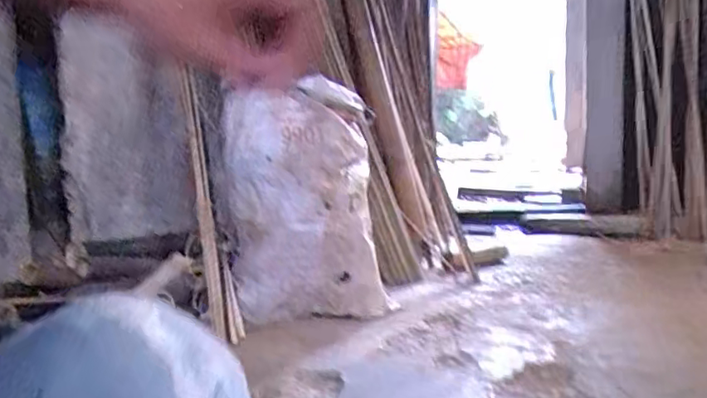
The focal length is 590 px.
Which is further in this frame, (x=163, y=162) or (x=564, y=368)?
(x=163, y=162)

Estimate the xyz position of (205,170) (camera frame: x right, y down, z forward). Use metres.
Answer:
(-0.497, -0.096, 1.977)

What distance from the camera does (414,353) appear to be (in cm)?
145.1

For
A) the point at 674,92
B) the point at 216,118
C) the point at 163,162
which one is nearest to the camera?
the point at 216,118

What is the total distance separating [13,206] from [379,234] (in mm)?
1527

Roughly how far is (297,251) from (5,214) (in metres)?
0.928

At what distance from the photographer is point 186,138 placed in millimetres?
2034

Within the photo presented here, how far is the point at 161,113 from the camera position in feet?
6.819

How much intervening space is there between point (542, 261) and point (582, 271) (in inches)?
9.92

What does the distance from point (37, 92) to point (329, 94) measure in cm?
116.9

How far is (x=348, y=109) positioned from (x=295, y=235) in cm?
42.1

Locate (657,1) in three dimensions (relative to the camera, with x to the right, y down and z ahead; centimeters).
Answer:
(95.1, -61.9, 184.3)

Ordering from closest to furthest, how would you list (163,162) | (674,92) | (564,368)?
(564,368) → (163,162) → (674,92)

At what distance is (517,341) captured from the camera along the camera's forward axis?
1.492 m

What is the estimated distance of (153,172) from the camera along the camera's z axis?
2141mm

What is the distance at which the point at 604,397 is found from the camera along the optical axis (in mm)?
1140

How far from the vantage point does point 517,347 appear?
1467 mm

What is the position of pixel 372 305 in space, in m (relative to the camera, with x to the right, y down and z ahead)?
(0.058, 0.330, 1.826)

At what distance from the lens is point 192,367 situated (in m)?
0.243

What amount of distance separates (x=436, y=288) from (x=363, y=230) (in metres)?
0.464

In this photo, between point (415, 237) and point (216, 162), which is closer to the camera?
point (216, 162)

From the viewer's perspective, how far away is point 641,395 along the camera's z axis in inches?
47.19

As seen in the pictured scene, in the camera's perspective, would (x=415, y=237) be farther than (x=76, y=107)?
Yes
